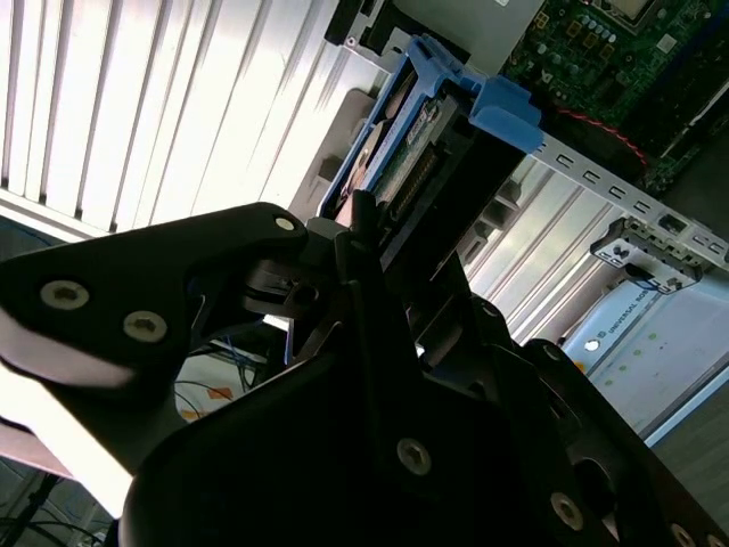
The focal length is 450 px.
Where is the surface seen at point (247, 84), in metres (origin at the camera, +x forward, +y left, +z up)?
(0.430, 0.111, 0.178)

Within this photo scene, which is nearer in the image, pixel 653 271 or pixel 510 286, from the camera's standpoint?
pixel 653 271

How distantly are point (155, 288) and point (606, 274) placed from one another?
0.552 m

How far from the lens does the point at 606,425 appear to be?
0.335ft

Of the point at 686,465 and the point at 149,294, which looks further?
the point at 686,465

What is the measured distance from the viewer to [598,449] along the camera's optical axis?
0.099 meters

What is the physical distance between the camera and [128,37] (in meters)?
0.411

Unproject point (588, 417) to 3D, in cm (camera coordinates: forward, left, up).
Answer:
(10.3, -5.2, -3.4)

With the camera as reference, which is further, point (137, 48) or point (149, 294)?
point (137, 48)

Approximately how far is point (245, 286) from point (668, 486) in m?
0.099

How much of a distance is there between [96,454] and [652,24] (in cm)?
47.8

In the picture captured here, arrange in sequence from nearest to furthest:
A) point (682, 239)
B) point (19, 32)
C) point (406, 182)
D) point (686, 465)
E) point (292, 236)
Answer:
1. point (292, 236)
2. point (406, 182)
3. point (682, 239)
4. point (19, 32)
5. point (686, 465)

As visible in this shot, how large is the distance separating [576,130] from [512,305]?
0.304 meters

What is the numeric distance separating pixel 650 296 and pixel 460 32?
388 mm

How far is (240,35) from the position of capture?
407 millimetres

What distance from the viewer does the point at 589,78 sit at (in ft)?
1.307

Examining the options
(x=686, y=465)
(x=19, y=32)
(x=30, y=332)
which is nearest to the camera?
(x=30, y=332)

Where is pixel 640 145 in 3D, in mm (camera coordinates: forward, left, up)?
(384, -239, 108)

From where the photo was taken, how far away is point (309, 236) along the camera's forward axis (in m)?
0.115

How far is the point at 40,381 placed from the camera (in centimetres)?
6.6

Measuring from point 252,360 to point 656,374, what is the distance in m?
1.186

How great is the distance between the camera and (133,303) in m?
0.073

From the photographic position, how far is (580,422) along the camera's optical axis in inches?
4.03
